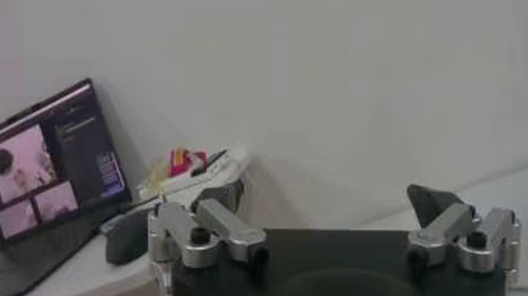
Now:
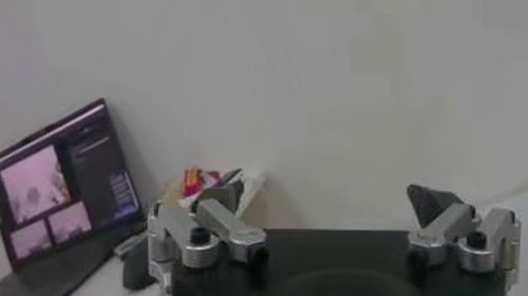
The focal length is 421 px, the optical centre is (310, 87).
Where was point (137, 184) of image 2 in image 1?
[123, 163]
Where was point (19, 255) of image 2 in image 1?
[5, 234]
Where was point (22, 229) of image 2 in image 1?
[8, 207]
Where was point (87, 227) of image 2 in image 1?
[73, 206]
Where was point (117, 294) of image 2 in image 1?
[101, 269]
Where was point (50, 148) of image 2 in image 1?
[36, 128]
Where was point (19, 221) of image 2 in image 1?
[5, 200]
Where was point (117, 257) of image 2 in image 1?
[102, 234]
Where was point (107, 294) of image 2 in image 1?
[91, 269]
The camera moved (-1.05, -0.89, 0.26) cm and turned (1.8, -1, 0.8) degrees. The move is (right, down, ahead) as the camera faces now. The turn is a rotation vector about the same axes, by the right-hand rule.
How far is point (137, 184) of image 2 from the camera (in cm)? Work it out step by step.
In image 1: (123, 163)
Lens distortion: small
Without the rotation = (123, 163) rotated by (-1.8, 1, -0.8) degrees = (132, 179)
Disparity in x = 132 - 137 = -5 px, too small to triangulate
Estimated depth ~ 82.7 cm
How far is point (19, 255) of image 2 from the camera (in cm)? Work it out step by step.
In image 1: (5, 234)
Lens distortion: small
Without the rotation = (5, 234) rotated by (-1.8, 1, -0.8) degrees = (15, 251)
Disparity in x = 15 - 19 = -4 px, too small to triangulate
Estimated depth ~ 85.7 cm
